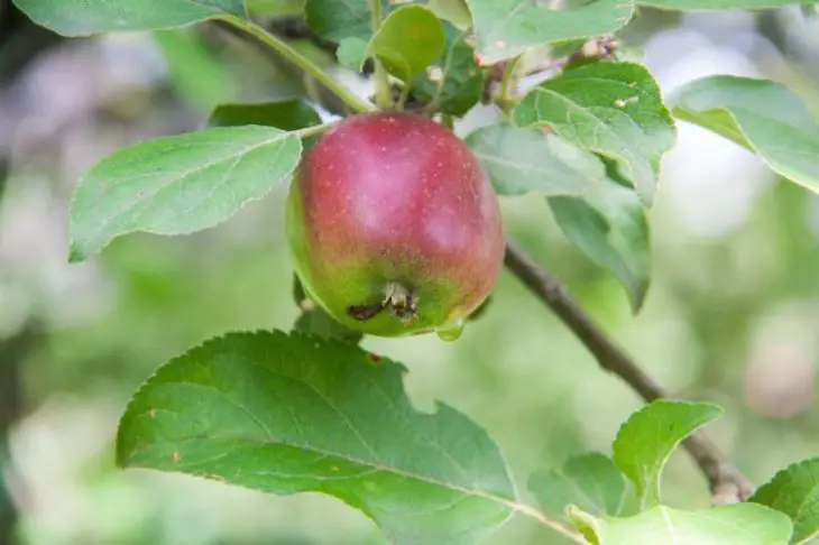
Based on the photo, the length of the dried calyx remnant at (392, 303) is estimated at 0.019 meters.
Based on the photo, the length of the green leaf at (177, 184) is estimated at 0.062 meters.
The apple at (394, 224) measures 0.062 meters across.
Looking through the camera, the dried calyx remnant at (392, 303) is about 0.402 meters away.
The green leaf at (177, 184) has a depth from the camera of 0.397 meters.
